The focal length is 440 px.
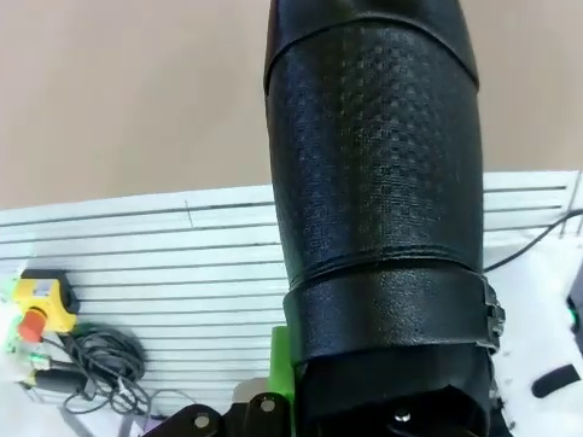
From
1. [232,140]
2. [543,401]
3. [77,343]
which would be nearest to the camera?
[232,140]

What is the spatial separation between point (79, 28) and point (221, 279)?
393mm

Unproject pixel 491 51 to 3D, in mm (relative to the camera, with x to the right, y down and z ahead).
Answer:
(134, -113, 259)

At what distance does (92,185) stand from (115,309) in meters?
0.357

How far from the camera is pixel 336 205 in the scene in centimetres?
11.1

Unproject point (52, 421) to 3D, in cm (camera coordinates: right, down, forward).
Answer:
(-56.9, 47.7, 85.2)

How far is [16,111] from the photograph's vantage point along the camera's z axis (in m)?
0.284

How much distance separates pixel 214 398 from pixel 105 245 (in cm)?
39.0

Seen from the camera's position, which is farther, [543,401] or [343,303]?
[543,401]

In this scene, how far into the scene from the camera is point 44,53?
0.259 m

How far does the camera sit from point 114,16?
0.812ft

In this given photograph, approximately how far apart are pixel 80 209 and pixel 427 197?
503 mm

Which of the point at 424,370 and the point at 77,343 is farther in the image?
the point at 77,343

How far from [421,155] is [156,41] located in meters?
0.216

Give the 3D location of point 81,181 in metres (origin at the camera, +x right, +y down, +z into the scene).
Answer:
(-0.168, -0.030, 0.324)

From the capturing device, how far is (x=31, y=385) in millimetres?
733

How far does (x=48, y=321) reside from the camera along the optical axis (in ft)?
1.816

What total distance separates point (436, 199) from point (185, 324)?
58.8 cm

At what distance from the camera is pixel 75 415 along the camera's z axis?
0.861 meters

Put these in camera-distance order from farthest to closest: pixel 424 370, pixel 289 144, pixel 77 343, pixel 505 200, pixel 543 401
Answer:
pixel 77 343 → pixel 505 200 → pixel 543 401 → pixel 289 144 → pixel 424 370

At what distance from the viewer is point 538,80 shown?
269mm

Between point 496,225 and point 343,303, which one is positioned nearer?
point 343,303

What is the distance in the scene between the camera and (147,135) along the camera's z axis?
30.1 cm
